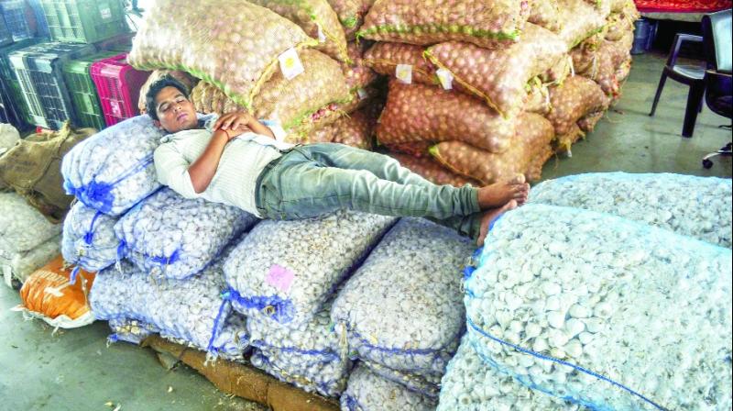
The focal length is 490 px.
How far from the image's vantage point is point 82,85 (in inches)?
118

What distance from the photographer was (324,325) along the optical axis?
1.55 metres

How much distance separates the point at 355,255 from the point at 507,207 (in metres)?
0.53

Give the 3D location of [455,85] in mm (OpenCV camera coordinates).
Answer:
(450, -603, 2465)

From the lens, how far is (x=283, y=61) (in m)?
2.18

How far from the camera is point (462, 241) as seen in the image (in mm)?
1601

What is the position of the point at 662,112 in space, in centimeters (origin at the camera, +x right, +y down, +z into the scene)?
(245, -77, 404)

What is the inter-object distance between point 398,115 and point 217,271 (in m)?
1.30

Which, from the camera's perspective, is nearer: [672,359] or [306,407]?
[672,359]

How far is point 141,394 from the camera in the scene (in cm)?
176

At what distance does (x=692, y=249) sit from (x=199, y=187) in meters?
1.45

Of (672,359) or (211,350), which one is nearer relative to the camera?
(672,359)

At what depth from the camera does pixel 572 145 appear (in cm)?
358

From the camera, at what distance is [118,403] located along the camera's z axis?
1728 millimetres

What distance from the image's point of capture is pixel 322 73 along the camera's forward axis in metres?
2.41

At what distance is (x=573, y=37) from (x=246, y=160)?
2199 mm

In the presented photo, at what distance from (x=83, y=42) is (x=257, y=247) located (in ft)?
8.35

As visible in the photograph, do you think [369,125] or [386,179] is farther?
[369,125]

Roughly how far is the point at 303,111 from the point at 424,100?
0.63 meters

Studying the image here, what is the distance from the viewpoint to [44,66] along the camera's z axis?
305 cm

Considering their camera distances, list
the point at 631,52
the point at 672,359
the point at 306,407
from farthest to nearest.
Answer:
the point at 631,52 → the point at 306,407 → the point at 672,359

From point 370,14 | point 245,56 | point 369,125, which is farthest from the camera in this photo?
point 369,125

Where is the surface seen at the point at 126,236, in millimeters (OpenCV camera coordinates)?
(-863, 111, 1762)
